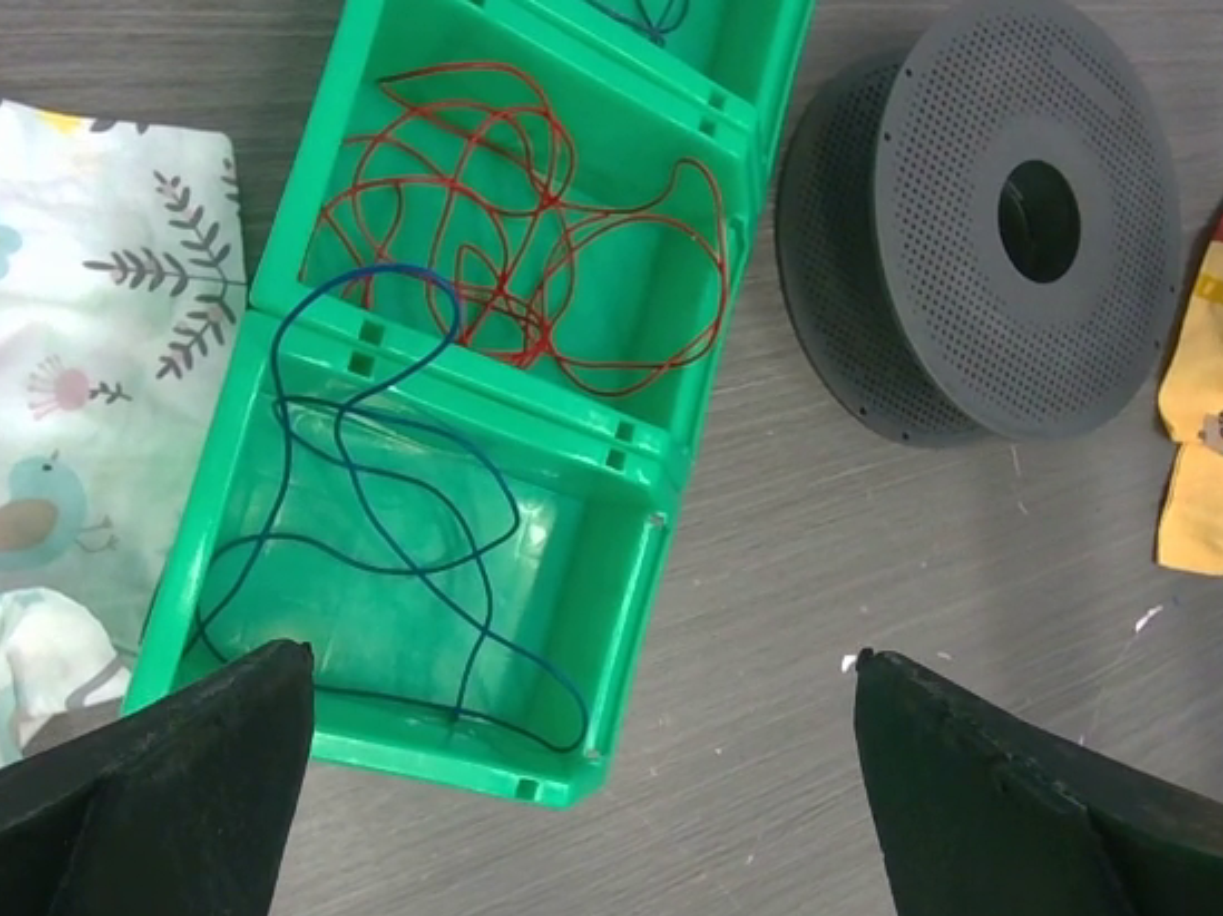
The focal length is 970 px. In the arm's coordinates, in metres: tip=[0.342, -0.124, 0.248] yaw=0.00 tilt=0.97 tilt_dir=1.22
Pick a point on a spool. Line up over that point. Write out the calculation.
Spool: pixel (974, 201)
Spot straight below the gripper: (309, 596)
Error right in the image ≈ 0.262 m
Error up in the image ≈ 0.167 m
Image right, in the arm's axes = (cos(yaw), sin(yaw)) = (cos(0.00), sin(0.00)) = (1.000, 0.000)
Image up, in the arm's axes = (-sin(yaw), cos(yaw)) = (0.000, 1.000)
Move = error right × image right + error up × image up = 0.262 × (1.000, 0.000) + 0.167 × (0.000, 1.000) = (0.262, 0.167) m
Target = tip + move = (0.342, -0.124) + (0.262, 0.167) = (0.604, 0.043) m
Distance to move = √(0.262² + 0.167²) = 0.311 m
Lined up before moving (within 0.02 m)? 0.311 ≥ 0.02, so no
